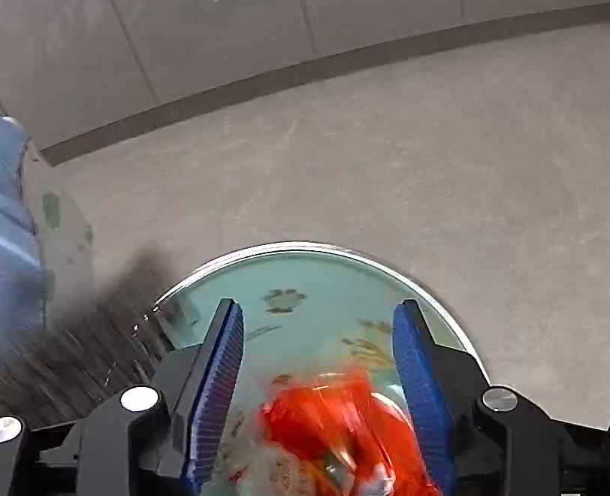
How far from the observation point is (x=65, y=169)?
1.22 m

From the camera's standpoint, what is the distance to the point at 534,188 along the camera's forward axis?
797 millimetres

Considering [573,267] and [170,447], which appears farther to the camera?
[573,267]

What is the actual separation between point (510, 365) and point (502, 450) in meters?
0.61

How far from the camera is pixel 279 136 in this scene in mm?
1069

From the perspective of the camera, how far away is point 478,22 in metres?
1.08

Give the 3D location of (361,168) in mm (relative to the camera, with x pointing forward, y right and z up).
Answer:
(937, 116, 162)

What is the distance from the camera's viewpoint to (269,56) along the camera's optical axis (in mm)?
1088

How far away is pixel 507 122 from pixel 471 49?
0.34 meters

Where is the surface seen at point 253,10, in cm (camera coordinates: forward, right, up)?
(99.1, -12.5, 55.7)

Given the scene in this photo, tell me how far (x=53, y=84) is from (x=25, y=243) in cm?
93.4

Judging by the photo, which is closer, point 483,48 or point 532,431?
point 532,431

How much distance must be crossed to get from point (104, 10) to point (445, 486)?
3.779 ft

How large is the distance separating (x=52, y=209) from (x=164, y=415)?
59.3cm

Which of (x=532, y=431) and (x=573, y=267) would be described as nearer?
(x=532, y=431)

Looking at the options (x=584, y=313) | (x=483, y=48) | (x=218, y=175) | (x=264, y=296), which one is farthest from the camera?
(x=483, y=48)

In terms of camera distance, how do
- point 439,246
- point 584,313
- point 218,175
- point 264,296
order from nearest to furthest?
point 264,296 < point 584,313 < point 439,246 < point 218,175

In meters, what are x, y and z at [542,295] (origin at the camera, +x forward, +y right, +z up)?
(0.661, 0.372, -0.083)

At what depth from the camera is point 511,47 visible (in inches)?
43.48

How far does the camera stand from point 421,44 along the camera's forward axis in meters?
1.12

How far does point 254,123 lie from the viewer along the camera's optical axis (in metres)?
1.13

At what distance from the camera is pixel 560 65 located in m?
1.01

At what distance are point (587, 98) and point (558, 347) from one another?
0.66 m
